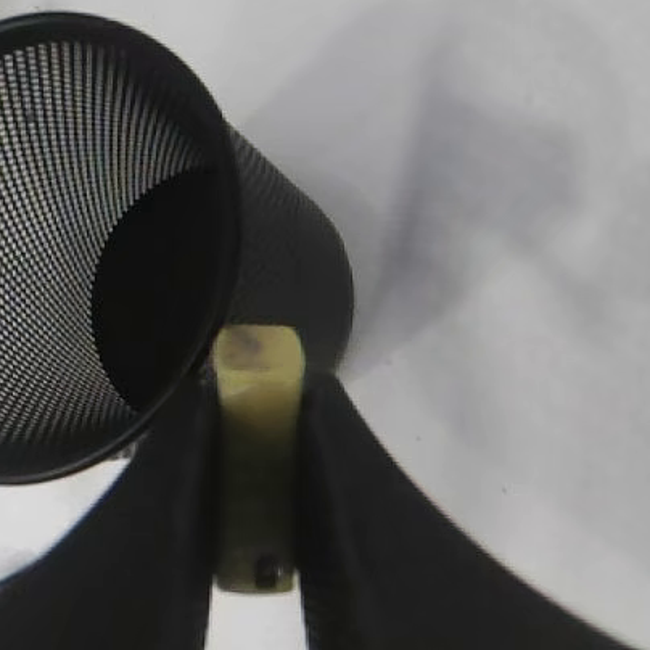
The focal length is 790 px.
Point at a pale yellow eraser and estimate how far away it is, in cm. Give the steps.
Location: (258, 475)
Opposite edges: (259, 325), (259, 594)
Apparent size = 594 - 325 = 269 px
Actual size: about 3.6 cm
Depth = focal length * actual size / apparent size = 790 * 3.6 / 269 = 10.6 cm
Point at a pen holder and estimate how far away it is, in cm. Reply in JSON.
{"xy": [49, 242], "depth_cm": 20.0}
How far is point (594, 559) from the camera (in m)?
0.208
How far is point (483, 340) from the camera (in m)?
0.222
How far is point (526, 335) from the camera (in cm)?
22.0
